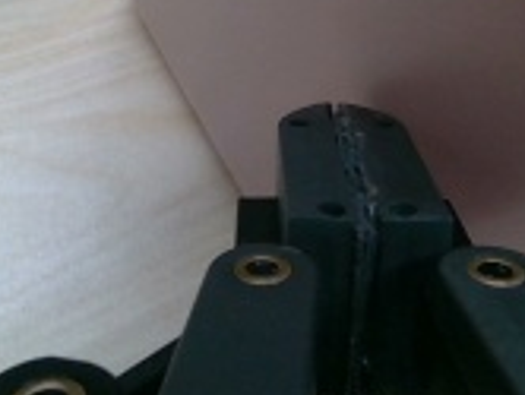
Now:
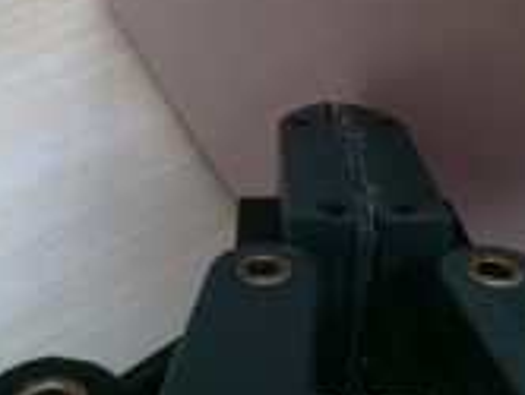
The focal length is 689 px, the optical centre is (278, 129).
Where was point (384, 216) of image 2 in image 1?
on the gripper
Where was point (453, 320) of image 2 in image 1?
on the gripper
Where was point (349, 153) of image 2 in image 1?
on the gripper
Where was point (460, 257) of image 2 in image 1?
on the gripper
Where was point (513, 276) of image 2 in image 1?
on the gripper
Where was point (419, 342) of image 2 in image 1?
on the gripper
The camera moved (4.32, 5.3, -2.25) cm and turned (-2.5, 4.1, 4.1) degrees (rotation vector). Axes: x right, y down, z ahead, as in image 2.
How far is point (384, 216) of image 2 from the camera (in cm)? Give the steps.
Same point in image 1: it moves with the camera, so can't triangulate
Depth by eye ≈ 8.0 cm
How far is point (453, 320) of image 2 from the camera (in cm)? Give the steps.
Same point in image 1: it moves with the camera, so can't triangulate
Depth by eye ≈ 7.0 cm
